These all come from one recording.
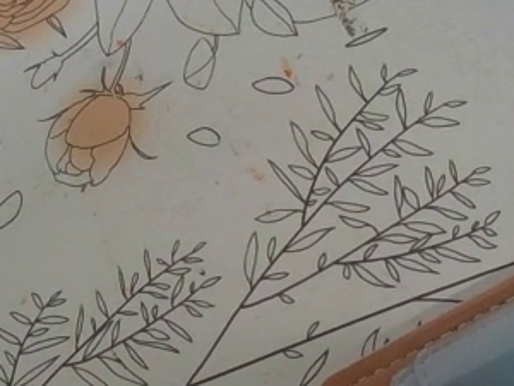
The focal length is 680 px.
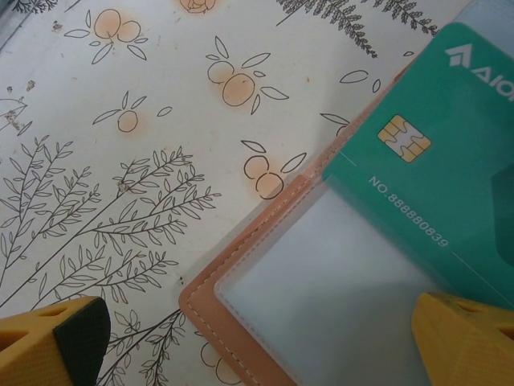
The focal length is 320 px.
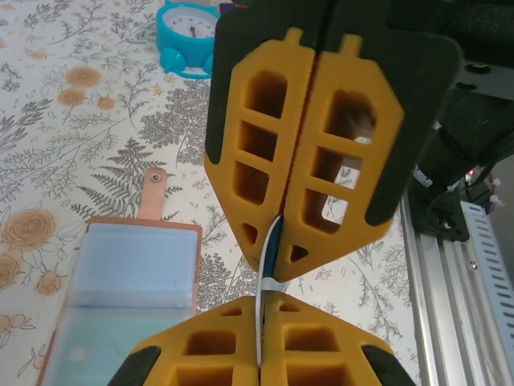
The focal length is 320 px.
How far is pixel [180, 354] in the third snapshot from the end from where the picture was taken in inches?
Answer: Approximately 4.6 inches.
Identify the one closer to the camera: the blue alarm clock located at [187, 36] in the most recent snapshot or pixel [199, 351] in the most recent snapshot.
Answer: Pixel [199, 351] in the most recent snapshot is closest.
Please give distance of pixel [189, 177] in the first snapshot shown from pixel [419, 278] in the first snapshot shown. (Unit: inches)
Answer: 1.8 inches or so.
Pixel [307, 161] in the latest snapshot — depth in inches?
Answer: Roughly 3.0 inches from the viewpoint.
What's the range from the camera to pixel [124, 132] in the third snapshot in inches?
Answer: Maybe 14.3 inches.
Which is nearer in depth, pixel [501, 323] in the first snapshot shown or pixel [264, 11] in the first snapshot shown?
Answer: Going with pixel [501, 323] in the first snapshot shown.
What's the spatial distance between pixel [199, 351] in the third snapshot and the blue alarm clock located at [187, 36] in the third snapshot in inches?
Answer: Roughly 17.5 inches in a straight line.
